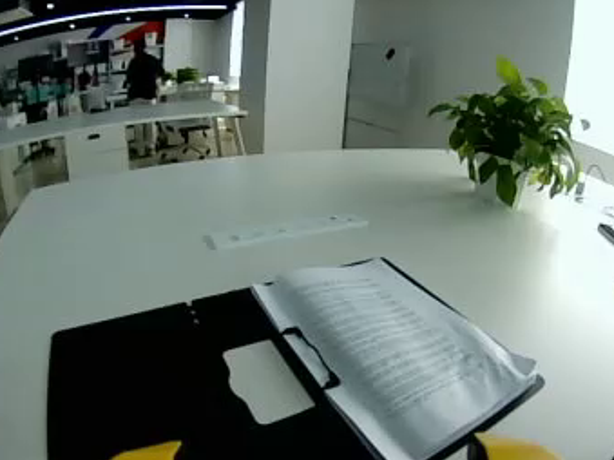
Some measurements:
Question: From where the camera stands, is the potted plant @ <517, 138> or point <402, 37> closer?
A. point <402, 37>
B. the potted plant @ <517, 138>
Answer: B

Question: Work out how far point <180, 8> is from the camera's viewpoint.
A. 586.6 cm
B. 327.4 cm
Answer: A

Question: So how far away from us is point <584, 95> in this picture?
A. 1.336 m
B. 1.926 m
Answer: B

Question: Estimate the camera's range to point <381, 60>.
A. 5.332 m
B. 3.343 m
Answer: B

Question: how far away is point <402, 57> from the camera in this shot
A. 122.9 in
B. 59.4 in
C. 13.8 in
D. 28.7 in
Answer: A

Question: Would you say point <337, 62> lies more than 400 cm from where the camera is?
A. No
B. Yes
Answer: A

